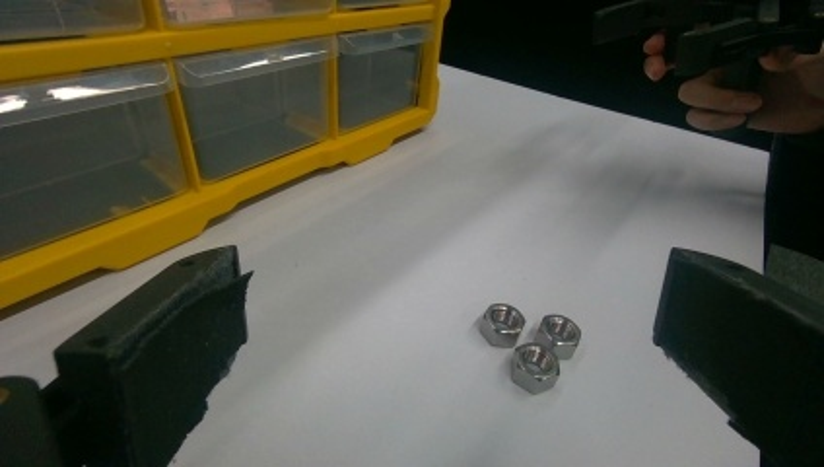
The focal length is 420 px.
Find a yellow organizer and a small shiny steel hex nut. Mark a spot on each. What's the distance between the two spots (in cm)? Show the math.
Yellow organizer: at (121, 88), depth ≈ 20.5 cm
Small shiny steel hex nut: at (558, 331), depth ≈ 22.0 cm
Gap in the image plane ≈ 25.1 cm
Depth gap = 22.0 − 20.5 = 1.5 cm
Straight-line distance = √(gap in the image plane² + depth gap²) = √(25.1² + 1.5²) = 25.1 cm
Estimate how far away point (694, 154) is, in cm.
46.5
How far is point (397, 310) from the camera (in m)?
0.240
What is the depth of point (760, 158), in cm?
47.6
